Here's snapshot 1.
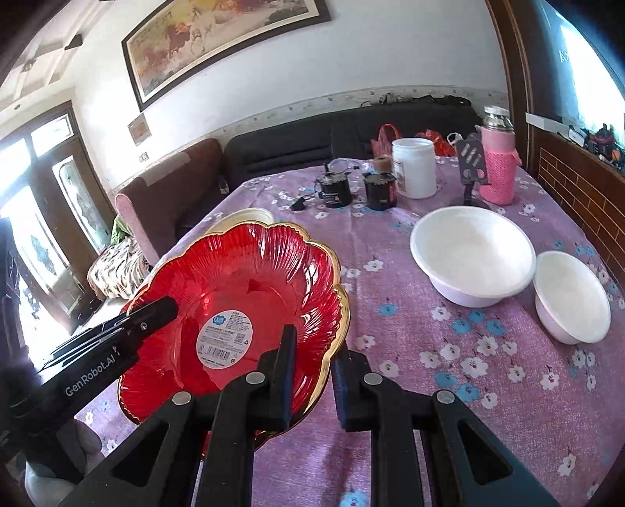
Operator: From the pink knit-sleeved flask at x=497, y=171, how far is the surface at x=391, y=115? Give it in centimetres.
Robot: approx. 114.7 centimetres
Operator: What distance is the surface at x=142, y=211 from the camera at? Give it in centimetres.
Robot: approx. 111.8 centimetres
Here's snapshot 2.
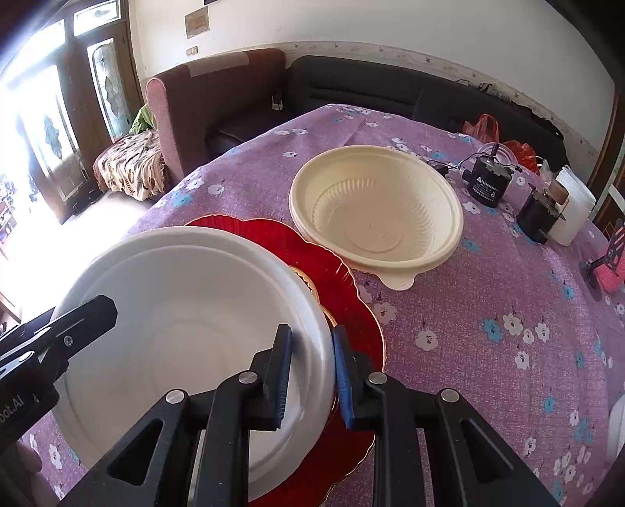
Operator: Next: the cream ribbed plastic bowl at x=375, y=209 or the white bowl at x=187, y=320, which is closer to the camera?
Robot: the white bowl
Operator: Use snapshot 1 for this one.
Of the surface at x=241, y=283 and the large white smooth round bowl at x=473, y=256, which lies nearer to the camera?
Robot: the surface at x=241, y=283
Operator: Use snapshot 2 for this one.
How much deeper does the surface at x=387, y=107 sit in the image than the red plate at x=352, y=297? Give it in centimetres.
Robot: approx. 90.6 centimetres
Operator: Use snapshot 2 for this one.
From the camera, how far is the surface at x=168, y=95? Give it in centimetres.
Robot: approx. 72.5 centimetres
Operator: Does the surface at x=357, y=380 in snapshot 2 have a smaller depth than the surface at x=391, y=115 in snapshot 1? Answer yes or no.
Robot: yes
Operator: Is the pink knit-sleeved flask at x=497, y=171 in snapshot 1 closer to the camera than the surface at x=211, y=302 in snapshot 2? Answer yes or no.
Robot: no
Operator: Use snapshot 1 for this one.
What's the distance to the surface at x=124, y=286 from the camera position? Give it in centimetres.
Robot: approx. 160.3 centimetres
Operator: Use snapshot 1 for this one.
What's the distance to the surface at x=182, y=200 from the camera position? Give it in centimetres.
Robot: approx. 140.1 centimetres
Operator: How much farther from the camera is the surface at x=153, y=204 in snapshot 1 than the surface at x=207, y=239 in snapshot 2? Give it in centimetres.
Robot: 105.4 centimetres
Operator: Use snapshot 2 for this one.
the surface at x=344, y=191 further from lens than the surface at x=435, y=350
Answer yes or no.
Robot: yes
